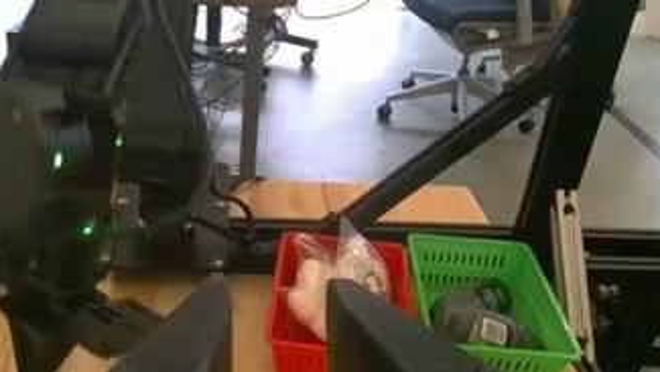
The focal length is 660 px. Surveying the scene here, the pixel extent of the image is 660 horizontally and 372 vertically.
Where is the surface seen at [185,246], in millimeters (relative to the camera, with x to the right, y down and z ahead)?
(-143, 60, 639)

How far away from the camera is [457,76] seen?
3.076 m

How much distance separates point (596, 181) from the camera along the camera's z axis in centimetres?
261.3

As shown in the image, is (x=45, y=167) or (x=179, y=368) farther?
(x=45, y=167)

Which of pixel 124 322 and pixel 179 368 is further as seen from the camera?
pixel 124 322

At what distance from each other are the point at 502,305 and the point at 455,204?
21.1 centimetres

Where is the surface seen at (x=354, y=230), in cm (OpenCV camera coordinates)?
(1.9, 4.0, 59.8)

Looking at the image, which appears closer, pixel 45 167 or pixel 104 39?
pixel 45 167

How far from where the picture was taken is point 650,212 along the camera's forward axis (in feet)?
8.058

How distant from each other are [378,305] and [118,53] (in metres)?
0.329

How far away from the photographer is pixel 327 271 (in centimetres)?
57.1

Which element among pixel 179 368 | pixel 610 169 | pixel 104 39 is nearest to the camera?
pixel 179 368

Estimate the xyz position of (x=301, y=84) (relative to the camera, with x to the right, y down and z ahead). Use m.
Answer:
(-0.148, -0.494, 3.234)

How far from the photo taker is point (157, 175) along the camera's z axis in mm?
586

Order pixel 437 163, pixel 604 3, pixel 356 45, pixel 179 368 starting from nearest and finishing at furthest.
pixel 179 368 < pixel 604 3 < pixel 437 163 < pixel 356 45

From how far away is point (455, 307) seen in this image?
0.539 m

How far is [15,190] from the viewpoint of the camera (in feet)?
1.056

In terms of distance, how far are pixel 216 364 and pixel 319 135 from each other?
2696 millimetres

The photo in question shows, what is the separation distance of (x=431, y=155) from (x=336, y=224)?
114 millimetres

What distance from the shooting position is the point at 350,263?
1.840 ft

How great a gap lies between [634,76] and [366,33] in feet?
4.672

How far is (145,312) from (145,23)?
185 millimetres

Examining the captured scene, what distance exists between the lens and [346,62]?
3.534m
